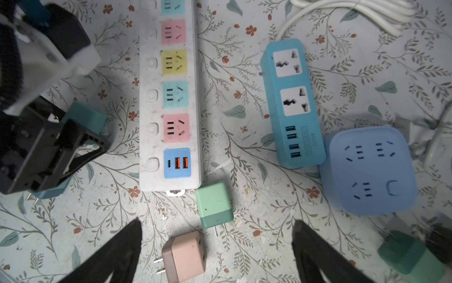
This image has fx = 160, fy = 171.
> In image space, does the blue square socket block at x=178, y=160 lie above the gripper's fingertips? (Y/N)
Y
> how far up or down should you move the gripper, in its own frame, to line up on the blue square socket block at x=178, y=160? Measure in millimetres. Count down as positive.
28
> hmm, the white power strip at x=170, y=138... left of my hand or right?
left
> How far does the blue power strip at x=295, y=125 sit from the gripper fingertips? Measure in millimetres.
160
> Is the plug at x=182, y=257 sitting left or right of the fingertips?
left
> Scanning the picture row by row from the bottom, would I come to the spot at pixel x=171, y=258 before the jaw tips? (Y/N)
Y
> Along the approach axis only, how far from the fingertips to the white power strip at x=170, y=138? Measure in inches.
4.7
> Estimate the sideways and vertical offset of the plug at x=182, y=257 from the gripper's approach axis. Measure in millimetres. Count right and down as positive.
[-40, 118]
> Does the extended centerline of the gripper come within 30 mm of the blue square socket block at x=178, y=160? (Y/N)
N
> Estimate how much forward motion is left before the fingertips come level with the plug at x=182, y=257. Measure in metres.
0.048
